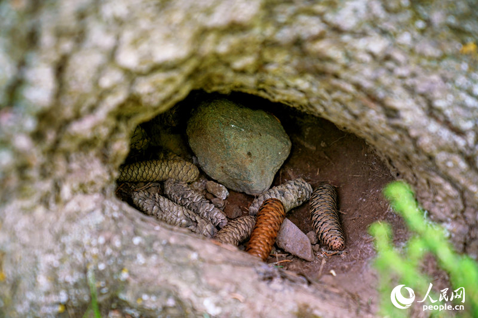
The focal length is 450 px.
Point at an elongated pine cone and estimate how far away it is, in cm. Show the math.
Pixel: (171, 212)
Edge pixels: (131, 194), (215, 232)
Size in the image = sqrt((215 - 131)**2 + (232 - 194)**2) = 92 px
Real size ~ 10.8 cm
Distance from the camera = focal length * real size / size in the image = 450 * 10.8 / 92 = 52.8 cm
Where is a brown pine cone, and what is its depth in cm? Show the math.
Pixel: (158, 171)
Edge pixels: (119, 172), (198, 170)
Size in the image = sqrt((198 - 119)**2 + (172 - 170)**2) = 79 px
Real size ~ 9.9 cm
Distance from the camera = focal length * real size / size in the image = 450 * 9.9 / 79 = 56.4 cm
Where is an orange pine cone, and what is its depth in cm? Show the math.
Pixel: (266, 228)
Edge pixels: (256, 255), (276, 198)
Size in the image = sqrt((276 - 256)**2 + (255 - 198)**2) = 60 px
Real size ~ 6.8 cm
Distance from the camera = focal length * real size / size in the image = 450 * 6.8 / 60 = 51.0 cm
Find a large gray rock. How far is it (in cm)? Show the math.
Pixel: (238, 144)
Edge pixels: (192, 116), (277, 169)
Size in the image = sqrt((277 - 192)**2 + (169 - 116)**2) = 100 px
Real size ~ 13.1 cm
Distance from the camera = focal length * real size / size in the image = 450 * 13.1 / 100 = 59.0 cm
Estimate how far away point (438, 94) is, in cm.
38.1
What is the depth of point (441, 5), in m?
0.37
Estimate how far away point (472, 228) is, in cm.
41.4
